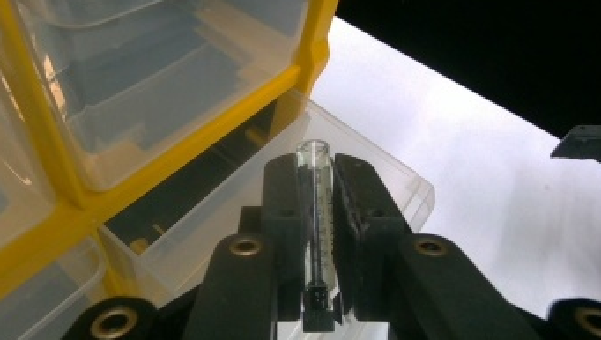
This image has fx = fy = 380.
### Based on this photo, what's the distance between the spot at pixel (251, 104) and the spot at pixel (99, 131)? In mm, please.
About 73mm.

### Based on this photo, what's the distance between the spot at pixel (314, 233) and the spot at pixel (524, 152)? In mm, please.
About 366mm.

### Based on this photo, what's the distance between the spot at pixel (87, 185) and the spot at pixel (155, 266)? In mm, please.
About 41mm.

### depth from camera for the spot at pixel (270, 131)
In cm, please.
About 22.7cm.

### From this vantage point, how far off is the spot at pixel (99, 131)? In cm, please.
About 11.3cm.

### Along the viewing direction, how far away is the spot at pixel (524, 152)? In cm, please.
About 38.2cm.

